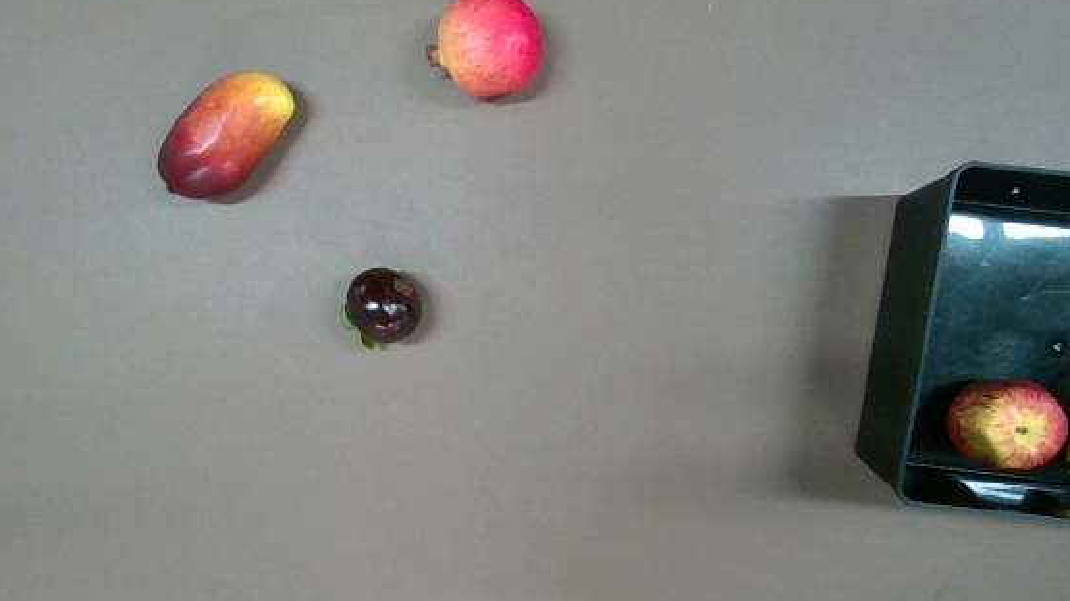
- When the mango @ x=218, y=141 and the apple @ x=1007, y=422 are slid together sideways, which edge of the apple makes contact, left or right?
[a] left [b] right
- [a]
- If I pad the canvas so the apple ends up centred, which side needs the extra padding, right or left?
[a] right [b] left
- [a]
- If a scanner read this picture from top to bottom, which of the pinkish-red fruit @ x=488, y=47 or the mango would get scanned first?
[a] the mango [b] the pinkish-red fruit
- [b]
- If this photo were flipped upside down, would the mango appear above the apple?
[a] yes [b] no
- [b]
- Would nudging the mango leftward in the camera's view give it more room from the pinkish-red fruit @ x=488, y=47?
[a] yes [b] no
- [a]
